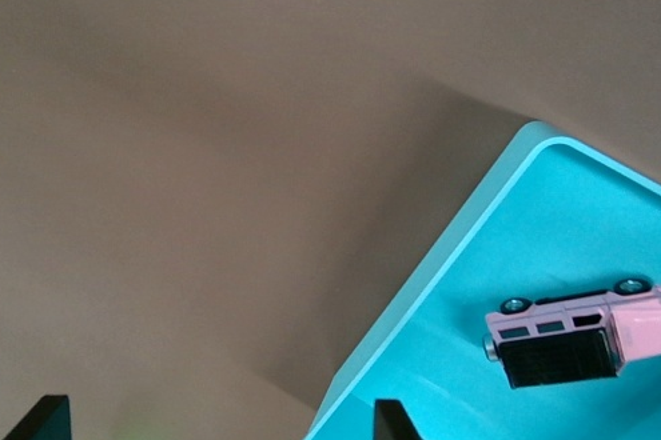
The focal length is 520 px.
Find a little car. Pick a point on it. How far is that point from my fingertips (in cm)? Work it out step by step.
Where the fingertips would meet: pixel (226, 410), depth ~ 16.4 cm
Little car: pixel (582, 336), depth ~ 36.2 cm
Forward = object depth - fingertip depth = 36.2 - 16.4 = 19.8 cm
Right of the fingertips ~ 23.9 cm
Down from the fingertips ~ 2.1 cm
Distance = sqrt(forward**2 + right**2 + down**2) = sqrt(19.8**2 + 23.9**2 + 2.1**2) = 31.1 cm
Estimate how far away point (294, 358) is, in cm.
51.5
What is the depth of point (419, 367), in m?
0.474
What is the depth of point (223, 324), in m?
0.529
